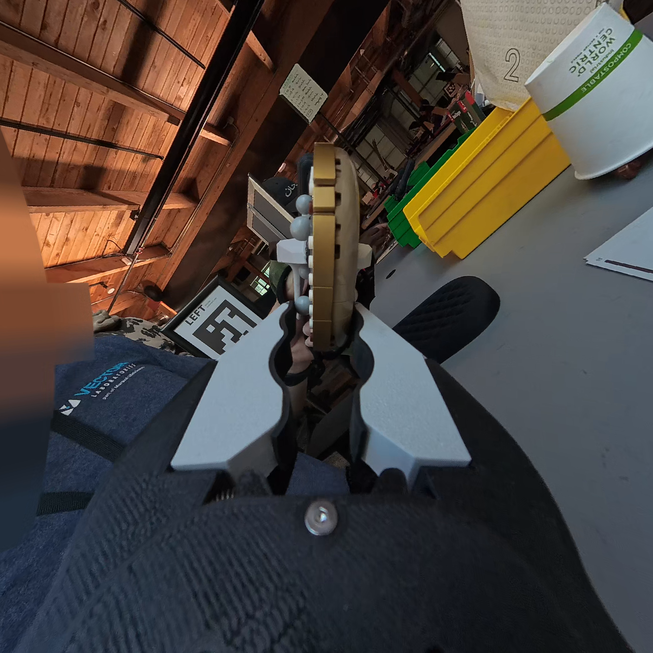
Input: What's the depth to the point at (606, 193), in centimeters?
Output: 27 centimeters.
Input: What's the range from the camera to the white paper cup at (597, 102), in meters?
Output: 0.23 meters.
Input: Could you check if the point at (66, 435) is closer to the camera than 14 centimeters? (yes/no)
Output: No.
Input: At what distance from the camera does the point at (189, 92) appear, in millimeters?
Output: 3522 millimeters.
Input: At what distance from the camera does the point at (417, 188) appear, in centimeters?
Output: 85 centimeters.
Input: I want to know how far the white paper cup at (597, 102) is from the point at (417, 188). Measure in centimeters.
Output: 66 centimeters.
